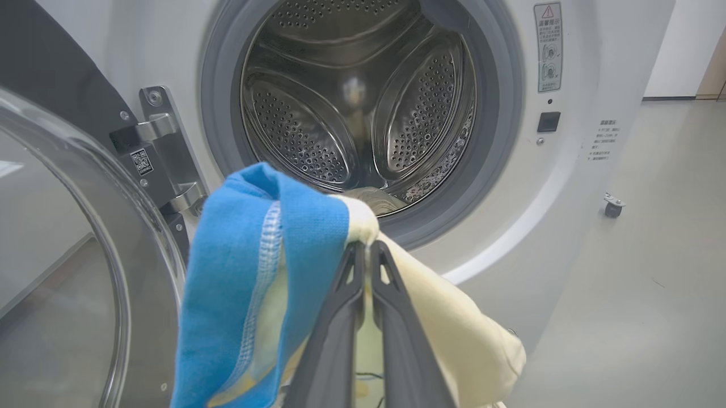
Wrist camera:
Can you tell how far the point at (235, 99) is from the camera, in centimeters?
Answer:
It's about 25.2 cm away.
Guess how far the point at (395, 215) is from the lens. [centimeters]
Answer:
34.3 cm from the camera.
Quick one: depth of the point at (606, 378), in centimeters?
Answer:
About 56.5 cm from the camera.
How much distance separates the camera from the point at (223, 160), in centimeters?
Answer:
27.3 cm from the camera.
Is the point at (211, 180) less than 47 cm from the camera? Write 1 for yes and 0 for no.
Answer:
1
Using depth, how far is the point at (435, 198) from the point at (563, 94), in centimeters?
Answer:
Straight line: 15.9 cm.
